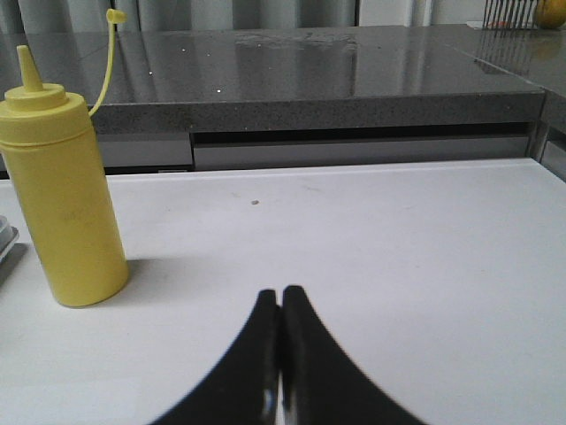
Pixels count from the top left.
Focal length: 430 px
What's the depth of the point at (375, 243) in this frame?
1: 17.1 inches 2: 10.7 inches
1
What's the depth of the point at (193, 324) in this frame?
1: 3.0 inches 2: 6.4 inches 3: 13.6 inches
3
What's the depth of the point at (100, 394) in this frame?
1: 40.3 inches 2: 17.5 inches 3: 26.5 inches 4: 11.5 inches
4
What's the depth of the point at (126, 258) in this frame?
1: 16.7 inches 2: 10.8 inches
1
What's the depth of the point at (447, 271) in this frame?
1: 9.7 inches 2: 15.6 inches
2
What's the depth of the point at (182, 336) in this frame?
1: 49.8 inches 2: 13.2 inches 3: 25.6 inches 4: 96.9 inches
2
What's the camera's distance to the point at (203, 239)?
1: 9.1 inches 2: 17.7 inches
2
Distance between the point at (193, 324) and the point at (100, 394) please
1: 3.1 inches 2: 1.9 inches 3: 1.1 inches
1
